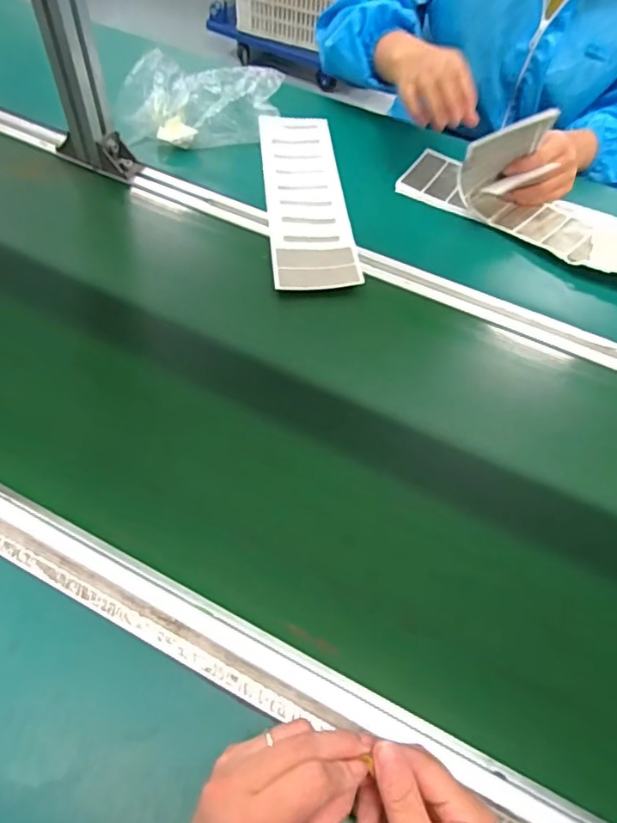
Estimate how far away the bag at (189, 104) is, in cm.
75.6
